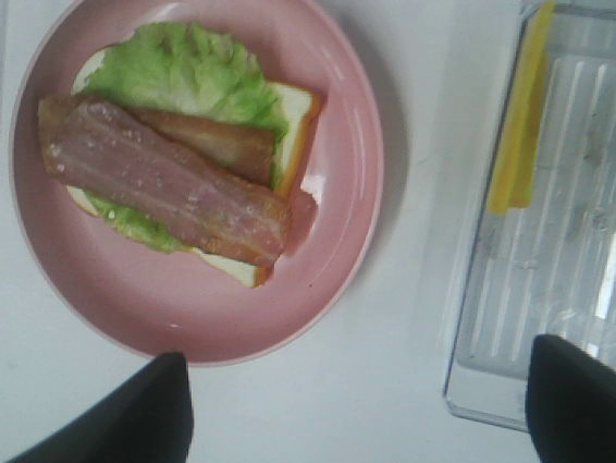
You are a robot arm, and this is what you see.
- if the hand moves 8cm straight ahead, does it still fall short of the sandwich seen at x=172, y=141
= yes
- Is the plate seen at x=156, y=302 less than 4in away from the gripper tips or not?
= no
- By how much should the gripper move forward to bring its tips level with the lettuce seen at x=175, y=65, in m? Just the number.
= 0.196
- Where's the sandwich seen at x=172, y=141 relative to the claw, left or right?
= left
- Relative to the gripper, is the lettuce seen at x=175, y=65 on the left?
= yes
